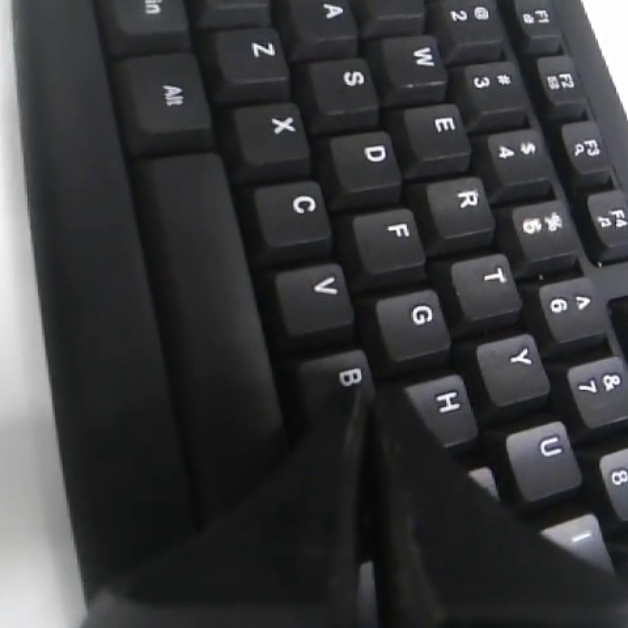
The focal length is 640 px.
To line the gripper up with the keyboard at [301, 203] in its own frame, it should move 14 millimetres to the left and 42 millimetres up.
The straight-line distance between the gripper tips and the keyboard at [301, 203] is 56 millimetres.
